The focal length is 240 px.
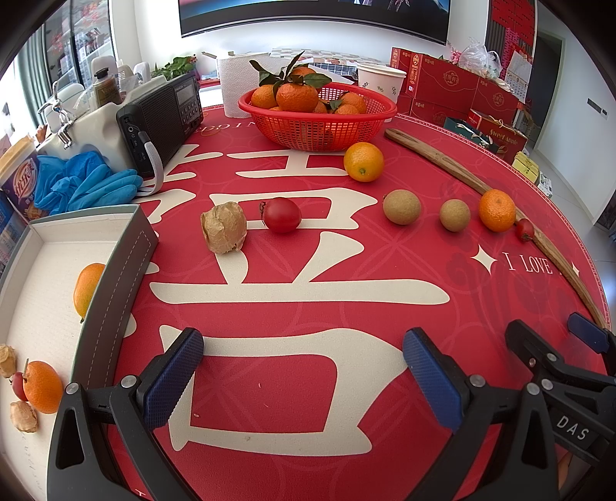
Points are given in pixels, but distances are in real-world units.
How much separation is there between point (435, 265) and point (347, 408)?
10.3 centimetres

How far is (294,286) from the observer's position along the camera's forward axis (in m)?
0.129

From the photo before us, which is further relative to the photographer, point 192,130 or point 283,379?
point 192,130

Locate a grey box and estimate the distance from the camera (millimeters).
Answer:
(116, 285), 101 millimeters

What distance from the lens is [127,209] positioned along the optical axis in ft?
0.404

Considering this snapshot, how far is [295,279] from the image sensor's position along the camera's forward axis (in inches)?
5.19

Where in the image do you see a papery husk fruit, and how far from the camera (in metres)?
[224,227], 0.127 metres

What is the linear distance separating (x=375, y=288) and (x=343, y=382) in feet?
0.181

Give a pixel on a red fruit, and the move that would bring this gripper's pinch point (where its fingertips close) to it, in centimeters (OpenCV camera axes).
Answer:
[281,220], offset (-1.2, -6.1, 0.9)

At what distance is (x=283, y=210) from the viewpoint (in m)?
0.140

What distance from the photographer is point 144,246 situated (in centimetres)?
13.0

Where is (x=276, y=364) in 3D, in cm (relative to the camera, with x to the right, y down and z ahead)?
(-1.2, 4.8, 10.4)

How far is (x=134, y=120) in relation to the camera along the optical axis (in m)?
0.146

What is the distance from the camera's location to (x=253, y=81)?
0.244 m

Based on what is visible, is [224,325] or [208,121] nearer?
[224,325]

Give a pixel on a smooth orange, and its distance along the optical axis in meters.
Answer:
[363, 161], 0.164 meters

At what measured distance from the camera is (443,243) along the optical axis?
5.84 inches

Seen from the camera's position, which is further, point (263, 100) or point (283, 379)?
point (263, 100)

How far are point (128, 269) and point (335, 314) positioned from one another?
0.123 metres

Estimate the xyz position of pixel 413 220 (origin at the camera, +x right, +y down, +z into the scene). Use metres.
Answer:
(0.076, -0.029, 0.147)

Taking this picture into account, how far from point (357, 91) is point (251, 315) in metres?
0.295
